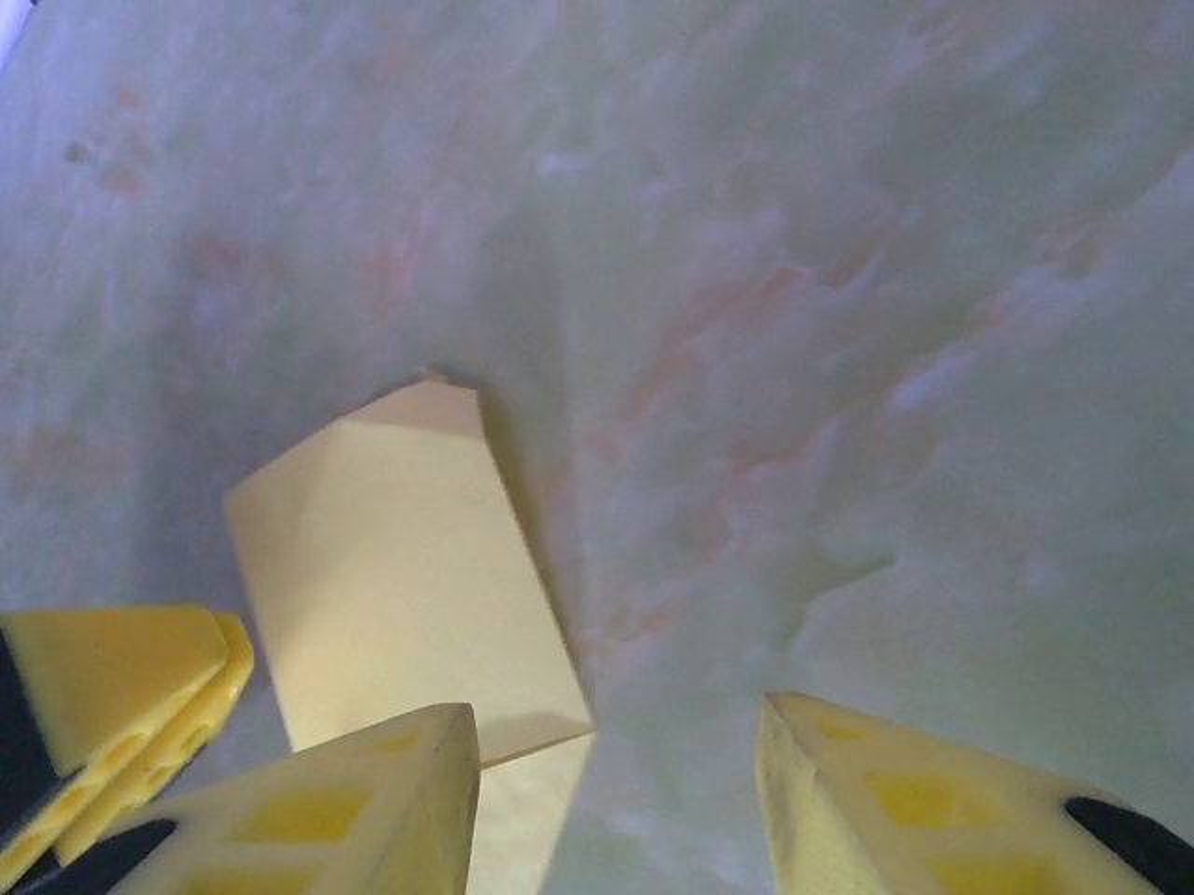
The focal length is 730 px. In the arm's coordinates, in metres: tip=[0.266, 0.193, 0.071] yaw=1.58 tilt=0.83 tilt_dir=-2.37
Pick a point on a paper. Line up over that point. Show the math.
Paper: at (400, 601)
Where the gripper would land: (801, 665)
Offset right in the picture ≈ -0.103 m
Offset up in the picture ≈ 0.011 m
Picture right, in the arm's axes = (cos(yaw), sin(yaw)) = (cos(1.58), sin(1.58)) = (-0.009, 1.000)
Picture up, in the arm's axes = (-sin(yaw), cos(yaw)) = (-1.000, -0.009)
Move = offset right × picture right + offset up × picture up = -0.103 × (-0.009, 1.000) + 0.011 × (-1.000, -0.009) = (-0.010, -0.103) m
Target = tip + move = (0.266, 0.193) + (-0.010, -0.103) = (0.256, 0.090) m
Length of the move = √((-0.010)² + (-0.103)²) = 0.103 m
Lined up already (within 0.02 m)? 0.103 ≥ 0.02, so no
